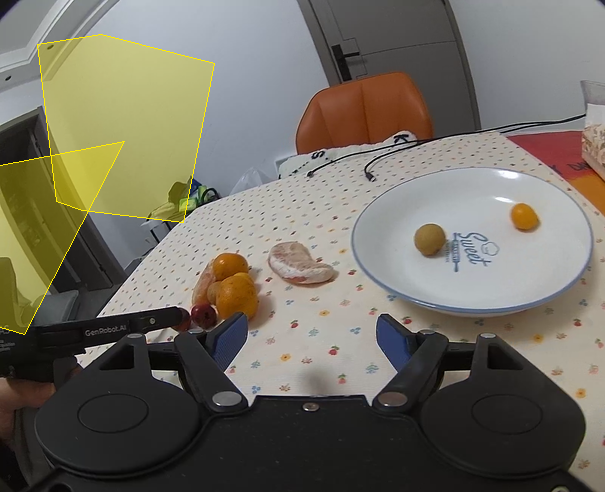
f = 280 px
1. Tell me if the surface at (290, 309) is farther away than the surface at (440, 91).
no
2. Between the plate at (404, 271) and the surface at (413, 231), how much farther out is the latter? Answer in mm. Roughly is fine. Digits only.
39
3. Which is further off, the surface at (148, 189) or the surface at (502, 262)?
surface at (148, 189)
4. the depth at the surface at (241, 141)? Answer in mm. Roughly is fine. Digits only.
1744
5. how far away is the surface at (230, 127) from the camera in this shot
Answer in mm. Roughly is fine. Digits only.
1692
